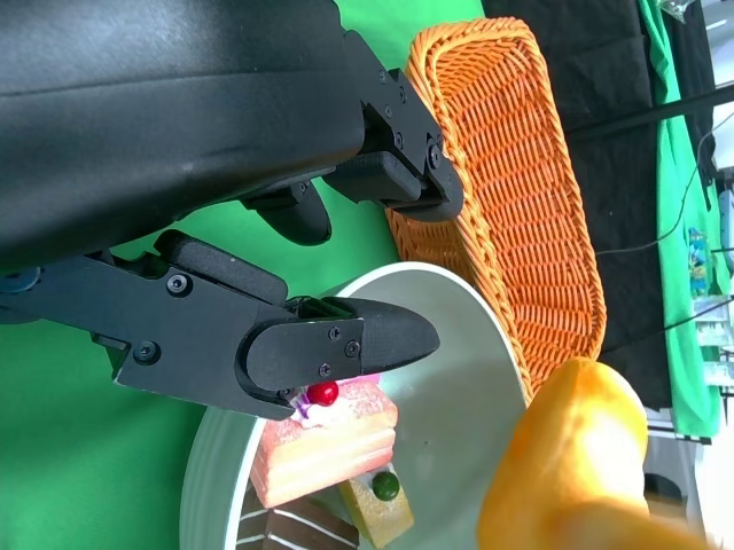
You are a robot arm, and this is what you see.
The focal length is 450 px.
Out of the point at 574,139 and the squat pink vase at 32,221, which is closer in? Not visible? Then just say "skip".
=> skip
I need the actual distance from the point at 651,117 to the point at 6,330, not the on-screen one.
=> about 86.8 cm
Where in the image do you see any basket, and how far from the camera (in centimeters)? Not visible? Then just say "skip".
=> 516,185, 41.3 cm
